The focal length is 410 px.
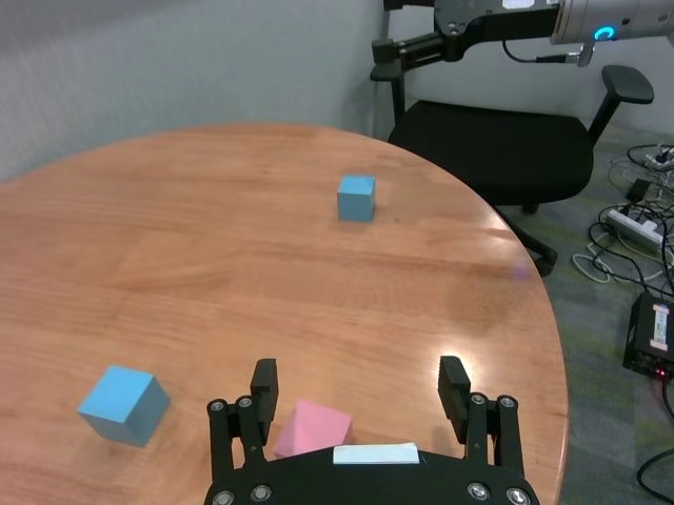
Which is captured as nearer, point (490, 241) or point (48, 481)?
point (48, 481)

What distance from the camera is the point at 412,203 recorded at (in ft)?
1.286

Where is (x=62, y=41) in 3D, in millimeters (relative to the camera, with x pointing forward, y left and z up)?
(488, 321, 257)

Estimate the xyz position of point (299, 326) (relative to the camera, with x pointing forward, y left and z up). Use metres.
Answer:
(0.291, 0.023, -0.049)

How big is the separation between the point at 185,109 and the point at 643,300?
4.205ft

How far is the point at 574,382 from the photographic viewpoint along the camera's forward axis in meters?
1.067

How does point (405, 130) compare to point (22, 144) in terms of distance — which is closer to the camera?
point (22, 144)

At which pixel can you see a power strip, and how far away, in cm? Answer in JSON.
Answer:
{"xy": [635, 228], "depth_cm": 139.6}

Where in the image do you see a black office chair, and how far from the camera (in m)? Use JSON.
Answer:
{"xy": [495, 147], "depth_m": 1.103}

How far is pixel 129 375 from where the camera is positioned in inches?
9.21

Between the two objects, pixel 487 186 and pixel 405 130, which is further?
pixel 405 130

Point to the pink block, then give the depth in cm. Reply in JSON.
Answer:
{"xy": [312, 429], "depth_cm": 20.4}

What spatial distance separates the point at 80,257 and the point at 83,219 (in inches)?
2.42

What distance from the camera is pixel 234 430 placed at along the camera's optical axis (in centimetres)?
14.5

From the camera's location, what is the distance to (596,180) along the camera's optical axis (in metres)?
1.753

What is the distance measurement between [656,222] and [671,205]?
0.169m

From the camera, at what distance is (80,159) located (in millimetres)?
499

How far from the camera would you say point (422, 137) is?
1.173m

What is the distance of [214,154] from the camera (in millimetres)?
487

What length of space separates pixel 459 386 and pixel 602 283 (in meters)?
1.418
